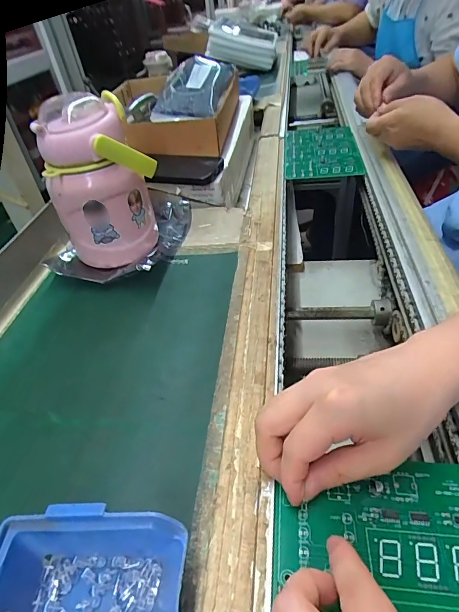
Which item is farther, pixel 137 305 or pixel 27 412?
pixel 137 305

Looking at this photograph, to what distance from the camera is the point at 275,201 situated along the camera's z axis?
52.6 centimetres

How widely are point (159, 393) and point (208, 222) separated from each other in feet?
0.875

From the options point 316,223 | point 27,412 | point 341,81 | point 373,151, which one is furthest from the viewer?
point 316,223

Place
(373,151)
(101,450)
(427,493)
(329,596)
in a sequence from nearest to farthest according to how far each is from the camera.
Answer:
(329,596), (427,493), (101,450), (373,151)

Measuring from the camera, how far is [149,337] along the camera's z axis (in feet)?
1.169

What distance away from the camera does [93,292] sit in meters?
0.402

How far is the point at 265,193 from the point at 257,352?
30.5 cm

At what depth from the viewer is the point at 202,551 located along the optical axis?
21.3cm

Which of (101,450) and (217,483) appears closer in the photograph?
(217,483)

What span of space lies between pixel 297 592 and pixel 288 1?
2.152m

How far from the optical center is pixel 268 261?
16.45 inches

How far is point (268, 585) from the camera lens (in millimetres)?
205

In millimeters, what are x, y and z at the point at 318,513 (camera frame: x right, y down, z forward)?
(55, 128, 233)

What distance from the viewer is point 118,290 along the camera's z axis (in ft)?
1.332

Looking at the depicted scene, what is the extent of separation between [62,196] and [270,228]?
239mm

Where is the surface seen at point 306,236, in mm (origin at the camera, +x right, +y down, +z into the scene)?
(325, -294, 1586)

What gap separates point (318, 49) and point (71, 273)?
1.194 meters

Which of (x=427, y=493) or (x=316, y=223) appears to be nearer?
(x=427, y=493)

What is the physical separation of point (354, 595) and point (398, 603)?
5.7 centimetres

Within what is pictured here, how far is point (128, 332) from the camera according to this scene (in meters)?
0.363

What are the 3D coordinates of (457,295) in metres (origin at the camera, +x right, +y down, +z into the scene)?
(0.208, -0.010, 0.342)

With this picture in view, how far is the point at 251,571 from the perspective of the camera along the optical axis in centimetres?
20.6
